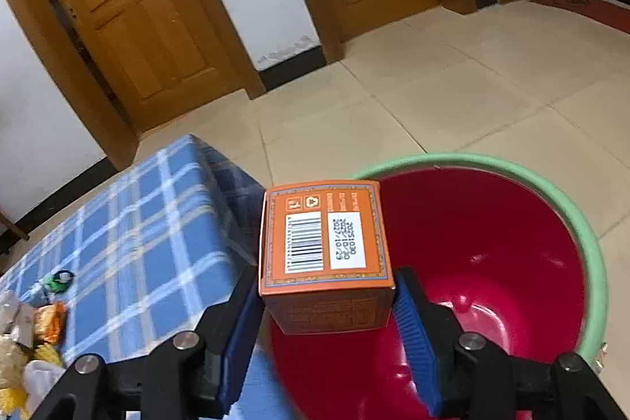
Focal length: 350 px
The breadth of the orange carton is about four centimetres.
Between the orange carton and the blue plaid cloth, the one that lies farther from the camera is the blue plaid cloth.
